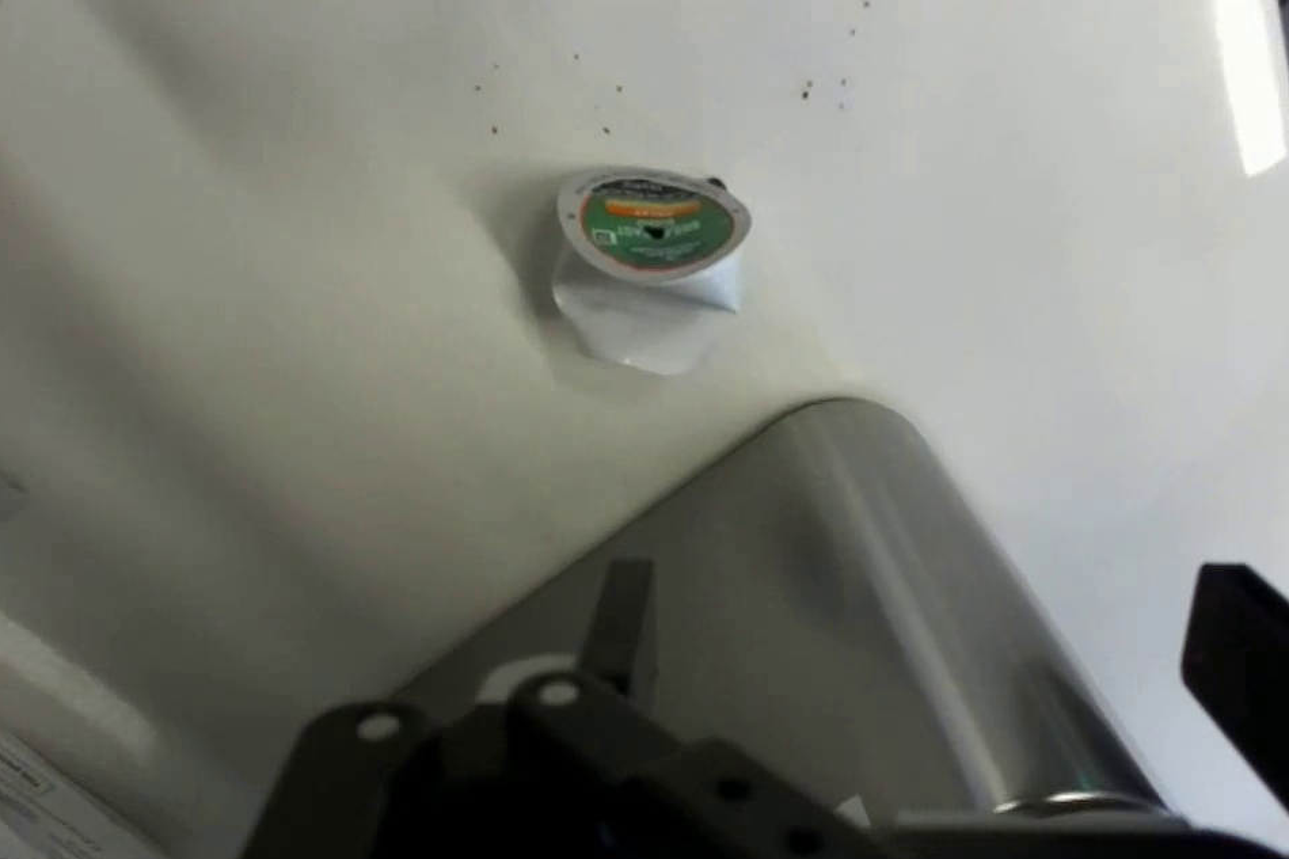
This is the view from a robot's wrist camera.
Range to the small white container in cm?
25.9 cm.

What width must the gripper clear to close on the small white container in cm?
4.9 cm.

